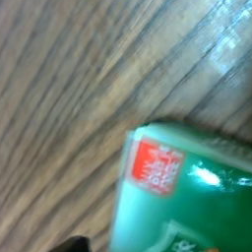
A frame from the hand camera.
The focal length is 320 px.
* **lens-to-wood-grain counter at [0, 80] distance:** 0.129 meters
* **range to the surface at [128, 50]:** 0.104 meters
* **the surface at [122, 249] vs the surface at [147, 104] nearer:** the surface at [122, 249]
